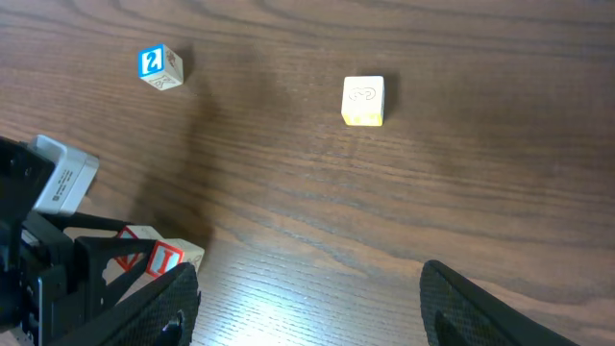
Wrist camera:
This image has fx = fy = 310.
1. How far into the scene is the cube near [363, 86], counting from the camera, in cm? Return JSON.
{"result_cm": 23.7}
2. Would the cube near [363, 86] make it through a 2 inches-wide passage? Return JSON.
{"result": true}
